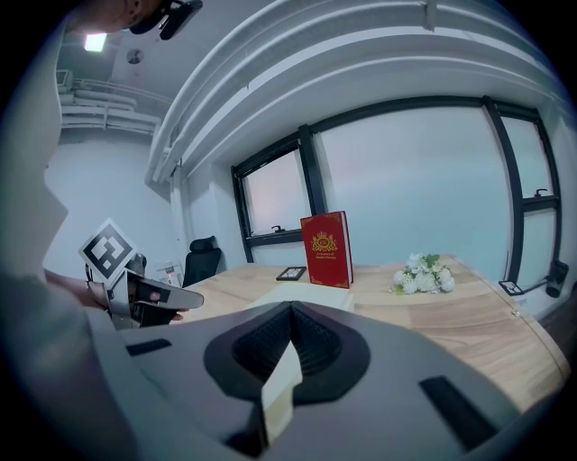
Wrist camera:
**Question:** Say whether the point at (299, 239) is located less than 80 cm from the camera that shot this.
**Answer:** No

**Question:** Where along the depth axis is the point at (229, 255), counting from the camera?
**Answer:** The point at (229, 255) sits about 131.5 cm away.

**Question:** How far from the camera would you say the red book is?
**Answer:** Close to 46.9 cm.

